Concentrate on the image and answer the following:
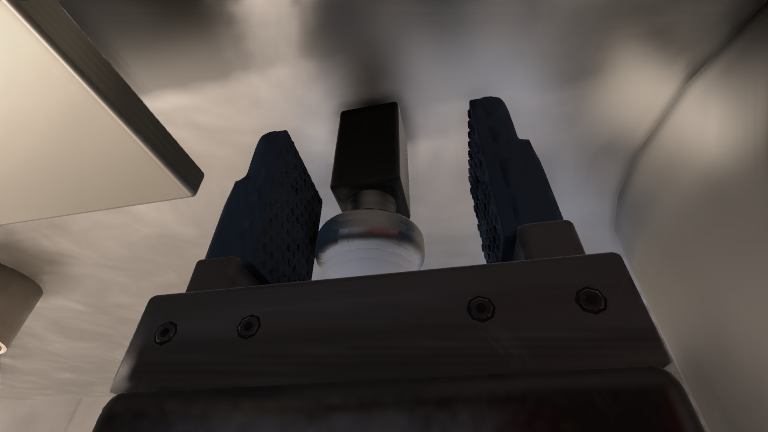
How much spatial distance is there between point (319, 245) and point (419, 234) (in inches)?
1.37

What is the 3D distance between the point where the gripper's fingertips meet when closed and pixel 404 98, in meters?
0.05

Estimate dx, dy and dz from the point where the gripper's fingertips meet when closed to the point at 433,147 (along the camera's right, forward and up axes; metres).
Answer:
(0.025, 0.056, 0.014)

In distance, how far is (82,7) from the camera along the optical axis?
134mm

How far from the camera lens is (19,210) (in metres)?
0.13

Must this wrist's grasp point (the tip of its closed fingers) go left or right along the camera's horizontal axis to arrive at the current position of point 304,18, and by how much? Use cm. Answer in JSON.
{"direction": "left", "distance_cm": 3.1}

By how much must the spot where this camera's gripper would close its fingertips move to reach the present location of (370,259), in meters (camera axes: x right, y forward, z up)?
(-0.005, -0.005, -0.036)

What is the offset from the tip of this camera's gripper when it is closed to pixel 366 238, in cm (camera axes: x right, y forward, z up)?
(-0.6, -1.5, -2.8)

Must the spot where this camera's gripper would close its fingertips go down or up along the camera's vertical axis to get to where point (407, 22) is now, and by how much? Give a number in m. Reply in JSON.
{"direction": "up", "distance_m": 0.053}

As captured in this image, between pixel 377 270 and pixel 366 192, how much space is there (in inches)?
1.18

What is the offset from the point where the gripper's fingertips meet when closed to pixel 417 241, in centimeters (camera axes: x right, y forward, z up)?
(1.1, -0.8, -3.0)

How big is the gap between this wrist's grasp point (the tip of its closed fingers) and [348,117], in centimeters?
4.4

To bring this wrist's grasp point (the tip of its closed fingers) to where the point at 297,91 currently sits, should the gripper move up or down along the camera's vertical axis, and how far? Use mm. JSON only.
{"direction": "up", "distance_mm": 35}

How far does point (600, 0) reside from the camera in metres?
0.13

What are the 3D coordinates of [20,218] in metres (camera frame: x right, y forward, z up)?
(-0.137, 0.135, -0.001)

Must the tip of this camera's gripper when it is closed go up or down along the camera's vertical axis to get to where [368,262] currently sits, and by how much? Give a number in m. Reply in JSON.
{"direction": "down", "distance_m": 0.038}

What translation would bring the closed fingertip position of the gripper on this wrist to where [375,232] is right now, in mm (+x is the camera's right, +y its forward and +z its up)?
(-3, -15, -26)

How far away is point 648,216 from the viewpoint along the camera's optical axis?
0.18 meters

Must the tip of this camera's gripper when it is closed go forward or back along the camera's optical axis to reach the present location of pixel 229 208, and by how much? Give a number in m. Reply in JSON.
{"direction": "back", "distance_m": 0.030}

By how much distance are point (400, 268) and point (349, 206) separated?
0.03 m
